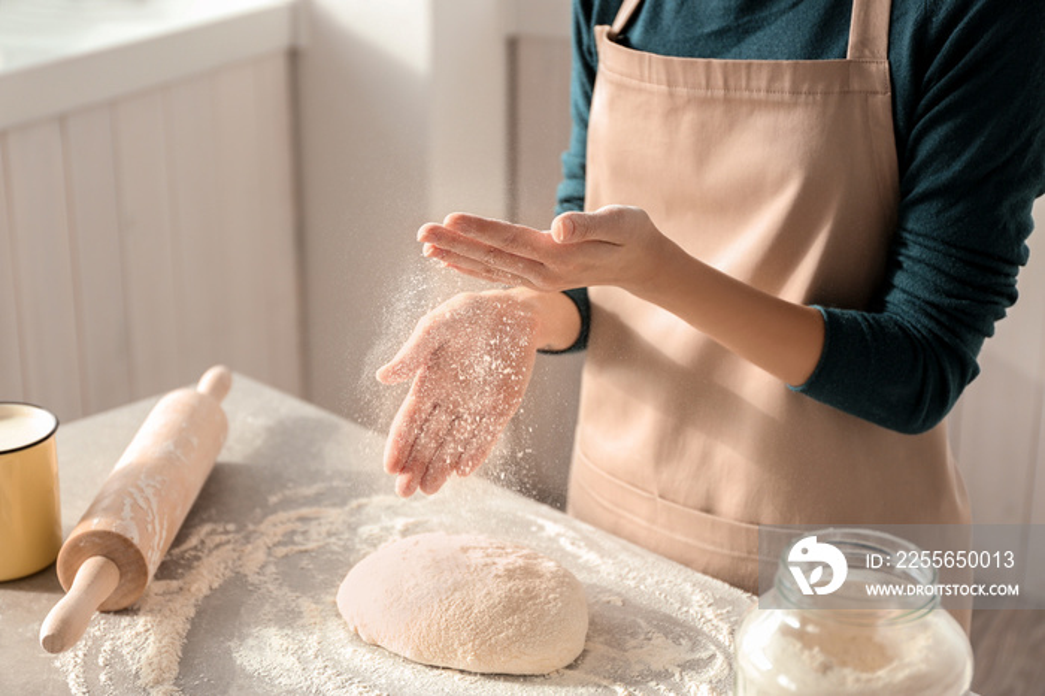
Q1. How far does the camera sit from the ball of dough at x=466, y=605? Tell me briefly.
A1. The camera is 1.30 m from the ball of dough at x=466, y=605.

Q2. How far does the camera sit from the wooden rolling pin at x=139, y=510? Tell me briefly.
A2. The camera is 1.38 m from the wooden rolling pin at x=139, y=510.

Q3. How far does the camera sit from pixel x=841, y=235? Tell me briefly.
A3. The camera is 1.42 m from pixel x=841, y=235.

